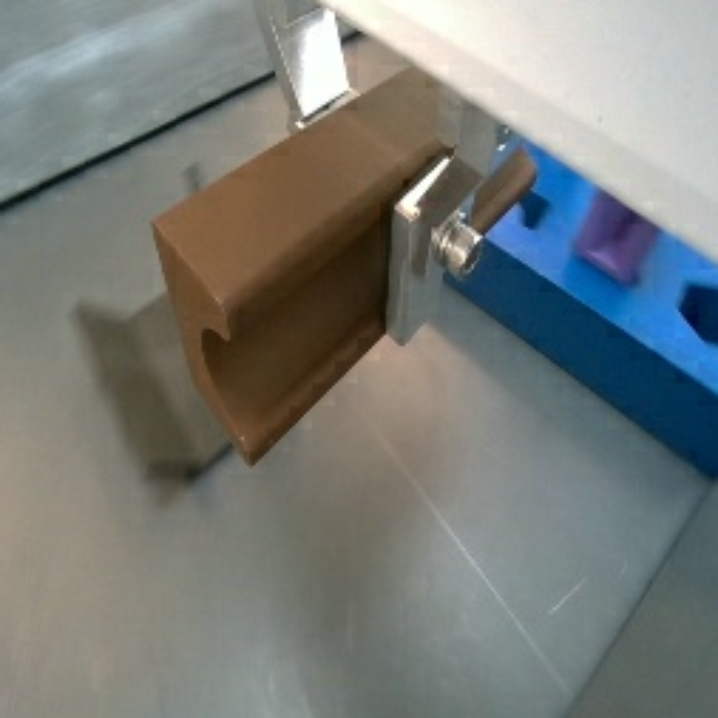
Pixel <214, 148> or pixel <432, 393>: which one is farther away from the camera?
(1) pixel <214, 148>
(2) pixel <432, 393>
(1) pixel <214, 148>

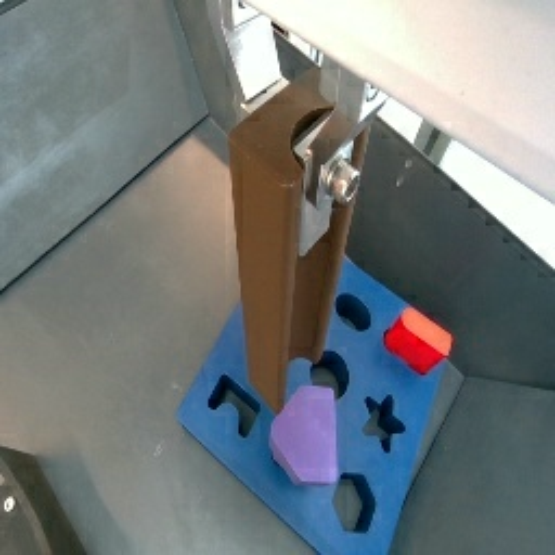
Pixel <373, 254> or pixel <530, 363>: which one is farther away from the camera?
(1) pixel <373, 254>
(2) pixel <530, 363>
(1) pixel <373, 254>

